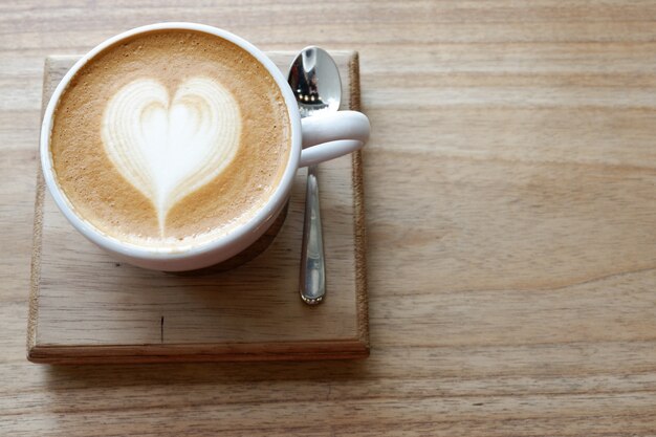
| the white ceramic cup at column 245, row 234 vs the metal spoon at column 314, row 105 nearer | the white ceramic cup |
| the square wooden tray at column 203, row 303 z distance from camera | 49.1 cm |
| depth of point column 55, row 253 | 49.5 cm |
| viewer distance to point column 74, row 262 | 49.4 cm |
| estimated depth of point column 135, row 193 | 46.2 cm |
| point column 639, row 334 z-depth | 51.0 cm |
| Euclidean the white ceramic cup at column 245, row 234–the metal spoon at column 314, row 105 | 9.5 cm |
